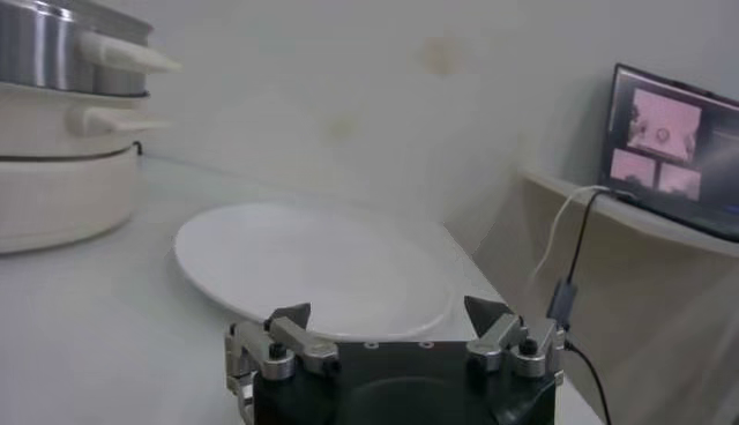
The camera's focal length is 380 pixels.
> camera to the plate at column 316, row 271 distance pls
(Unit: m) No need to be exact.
Roughly 0.46 m.
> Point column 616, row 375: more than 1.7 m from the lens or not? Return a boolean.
False
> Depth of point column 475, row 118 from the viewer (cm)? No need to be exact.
Roughly 77 cm.
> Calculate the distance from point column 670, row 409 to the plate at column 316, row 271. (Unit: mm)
Roughly 1102 mm.
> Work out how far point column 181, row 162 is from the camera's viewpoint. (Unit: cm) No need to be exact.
Roughly 74 cm.
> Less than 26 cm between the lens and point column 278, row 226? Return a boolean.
False
